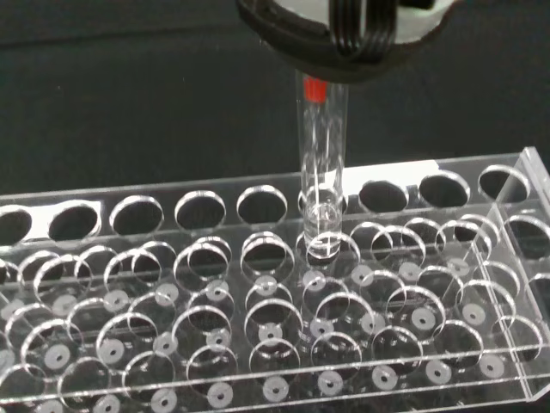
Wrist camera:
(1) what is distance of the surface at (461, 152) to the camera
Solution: The depth is 31.1 cm.
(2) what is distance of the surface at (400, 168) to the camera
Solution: The depth is 21.2 cm.
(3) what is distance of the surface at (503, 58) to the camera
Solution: The depth is 36.1 cm.
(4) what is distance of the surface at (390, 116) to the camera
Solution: The depth is 32.9 cm.
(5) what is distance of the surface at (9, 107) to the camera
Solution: The depth is 33.4 cm.
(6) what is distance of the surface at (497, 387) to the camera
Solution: The depth is 23.0 cm.
